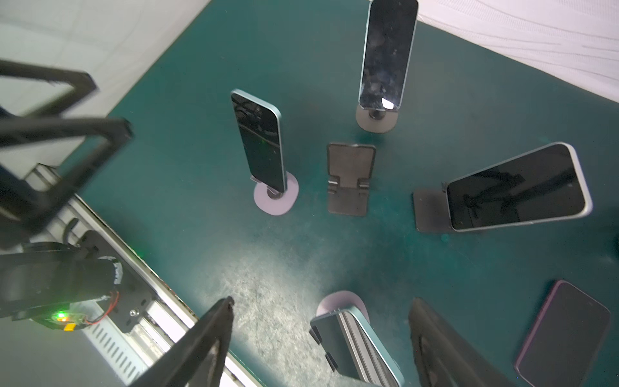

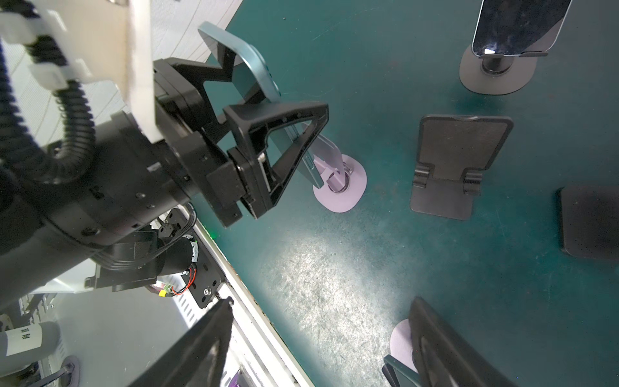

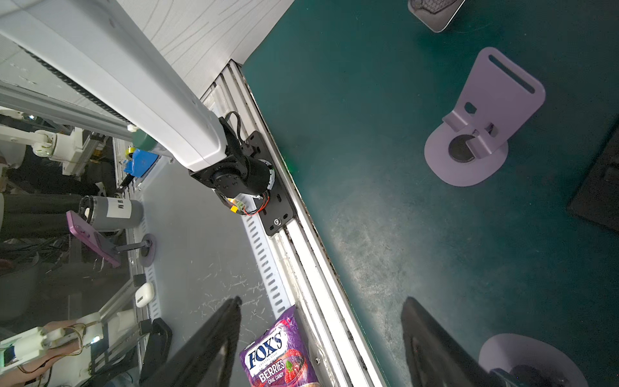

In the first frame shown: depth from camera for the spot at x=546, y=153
226 mm
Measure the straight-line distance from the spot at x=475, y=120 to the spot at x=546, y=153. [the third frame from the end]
217 mm
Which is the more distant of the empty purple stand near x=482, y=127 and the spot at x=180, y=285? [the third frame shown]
the spot at x=180, y=285
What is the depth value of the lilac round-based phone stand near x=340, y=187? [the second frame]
280 mm
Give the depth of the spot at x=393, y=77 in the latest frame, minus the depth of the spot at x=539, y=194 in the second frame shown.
84 mm
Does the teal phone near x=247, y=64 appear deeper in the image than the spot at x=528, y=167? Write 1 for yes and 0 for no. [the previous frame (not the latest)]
0
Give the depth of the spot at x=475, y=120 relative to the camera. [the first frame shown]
417 mm
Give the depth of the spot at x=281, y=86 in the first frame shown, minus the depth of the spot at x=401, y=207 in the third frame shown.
185 mm
